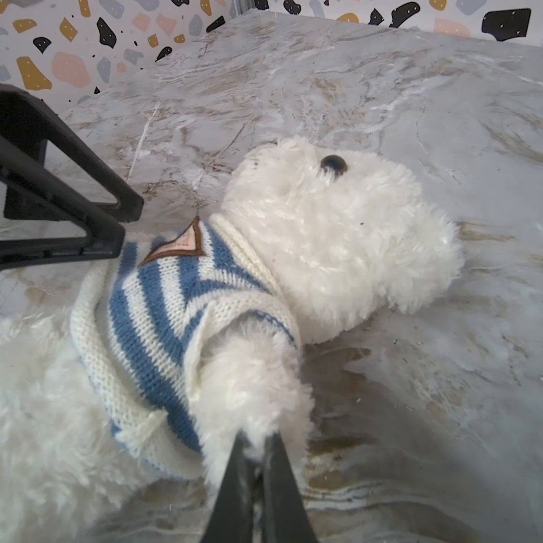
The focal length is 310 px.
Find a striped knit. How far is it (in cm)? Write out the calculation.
Location: (148, 313)
Edge pixels: (97, 393), (282, 299)
Apparent size = sqrt((282 - 97)**2 + (393 - 299)**2) = 208 px
Physical size ~ 7.7 cm
Depth = focal length * physical size / apparent size = 310 * 7.7 / 208 = 11.5 cm
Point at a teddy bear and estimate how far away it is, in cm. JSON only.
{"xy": [97, 398], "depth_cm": 12.3}
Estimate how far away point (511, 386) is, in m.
0.174
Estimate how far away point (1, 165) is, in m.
0.115
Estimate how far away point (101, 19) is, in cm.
56.1
